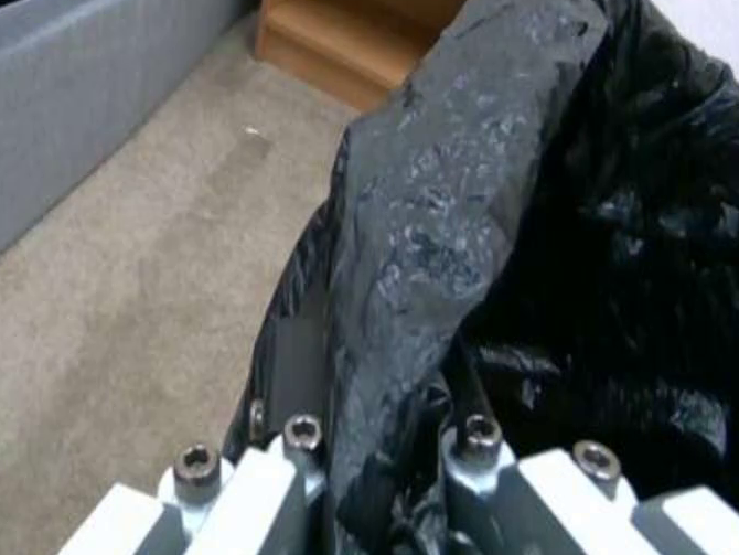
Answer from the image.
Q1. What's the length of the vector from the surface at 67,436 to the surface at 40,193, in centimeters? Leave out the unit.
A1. 24.0

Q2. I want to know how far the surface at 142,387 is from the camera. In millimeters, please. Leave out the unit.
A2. 523

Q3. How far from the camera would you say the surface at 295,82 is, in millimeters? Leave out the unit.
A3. 1003

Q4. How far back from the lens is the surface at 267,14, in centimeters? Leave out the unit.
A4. 98.2

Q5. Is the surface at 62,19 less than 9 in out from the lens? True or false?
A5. False.

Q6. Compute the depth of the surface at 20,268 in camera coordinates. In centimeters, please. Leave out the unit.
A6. 55.2

